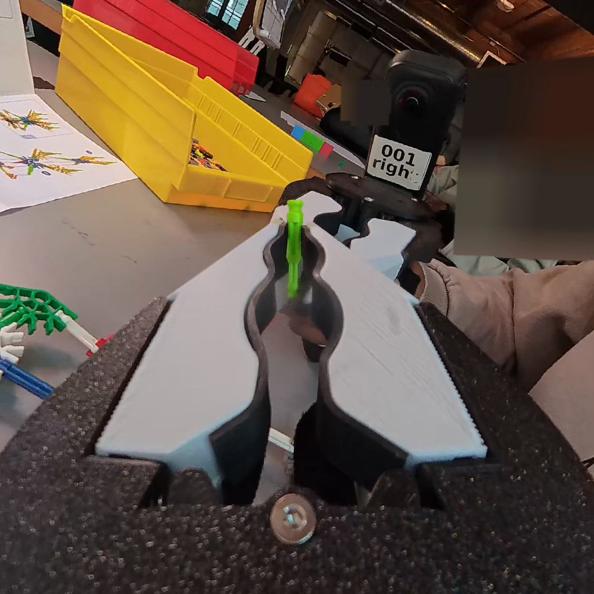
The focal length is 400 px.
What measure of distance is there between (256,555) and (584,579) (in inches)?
1.63

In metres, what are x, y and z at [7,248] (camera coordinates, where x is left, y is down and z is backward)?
(0.182, -0.033, -0.247)

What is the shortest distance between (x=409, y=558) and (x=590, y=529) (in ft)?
0.090

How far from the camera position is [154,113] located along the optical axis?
1.267 ft

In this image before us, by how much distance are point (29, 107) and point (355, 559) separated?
20.07 inches

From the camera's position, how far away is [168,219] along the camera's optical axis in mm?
389

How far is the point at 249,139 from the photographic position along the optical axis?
0.573 m

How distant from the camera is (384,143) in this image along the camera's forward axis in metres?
0.253

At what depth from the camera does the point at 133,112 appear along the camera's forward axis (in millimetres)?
408

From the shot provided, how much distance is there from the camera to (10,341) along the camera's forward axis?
18.2 centimetres

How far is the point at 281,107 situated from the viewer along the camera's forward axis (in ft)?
4.302

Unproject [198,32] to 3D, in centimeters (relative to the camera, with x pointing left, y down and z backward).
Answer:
(16.3, -44.1, -61.7)

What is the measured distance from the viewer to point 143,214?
36.8cm

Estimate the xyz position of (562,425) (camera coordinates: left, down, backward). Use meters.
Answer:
(-0.181, 0.084, -0.276)

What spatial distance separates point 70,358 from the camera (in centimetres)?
21.1
